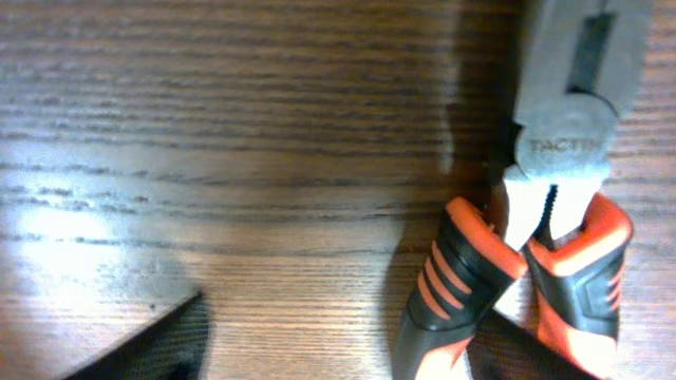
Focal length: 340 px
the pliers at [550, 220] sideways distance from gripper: right: 4.2 cm
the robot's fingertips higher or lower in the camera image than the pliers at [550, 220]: lower
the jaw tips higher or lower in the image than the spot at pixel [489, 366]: higher
